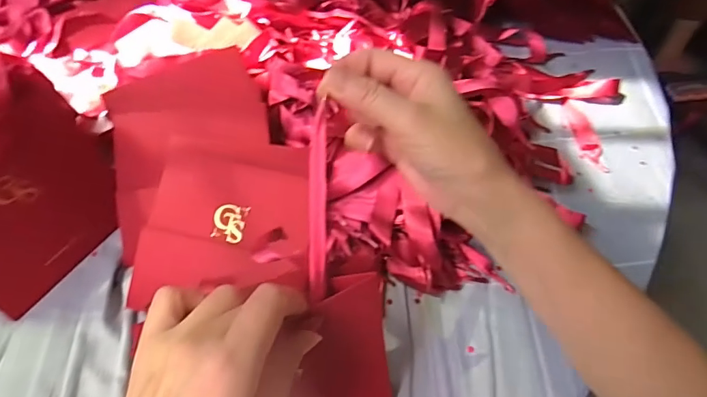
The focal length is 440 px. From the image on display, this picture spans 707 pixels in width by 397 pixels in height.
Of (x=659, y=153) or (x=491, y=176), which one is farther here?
(x=659, y=153)

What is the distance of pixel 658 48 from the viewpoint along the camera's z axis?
1.598 metres

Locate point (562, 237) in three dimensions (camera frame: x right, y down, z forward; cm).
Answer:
(11.9, 2.2, 25.4)

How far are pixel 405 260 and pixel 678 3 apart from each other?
1.690 metres

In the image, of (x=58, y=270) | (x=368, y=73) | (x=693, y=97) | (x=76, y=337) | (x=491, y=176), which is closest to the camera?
(x=491, y=176)

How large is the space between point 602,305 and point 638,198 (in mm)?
243

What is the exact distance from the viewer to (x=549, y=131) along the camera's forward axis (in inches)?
20.57

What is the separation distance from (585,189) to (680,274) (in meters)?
1.416

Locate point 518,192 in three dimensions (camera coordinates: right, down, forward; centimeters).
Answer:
(8.8, -0.3, 23.9)

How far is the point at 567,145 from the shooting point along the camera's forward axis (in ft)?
1.668

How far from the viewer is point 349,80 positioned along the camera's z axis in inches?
9.79

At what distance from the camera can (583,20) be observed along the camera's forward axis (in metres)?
0.620

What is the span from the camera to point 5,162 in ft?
1.107

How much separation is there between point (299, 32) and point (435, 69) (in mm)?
324

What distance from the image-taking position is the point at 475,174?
23.9cm

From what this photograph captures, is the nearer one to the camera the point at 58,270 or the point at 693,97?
the point at 58,270

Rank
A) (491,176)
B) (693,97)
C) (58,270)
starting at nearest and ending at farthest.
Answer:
1. (491,176)
2. (58,270)
3. (693,97)

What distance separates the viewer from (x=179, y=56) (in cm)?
45.5

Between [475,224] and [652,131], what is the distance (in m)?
0.405

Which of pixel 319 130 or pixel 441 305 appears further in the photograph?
pixel 441 305

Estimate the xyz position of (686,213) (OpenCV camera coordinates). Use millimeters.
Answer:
(1151, 53, 1535)

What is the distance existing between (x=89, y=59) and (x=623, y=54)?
69.9 cm

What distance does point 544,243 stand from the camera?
0.837 ft
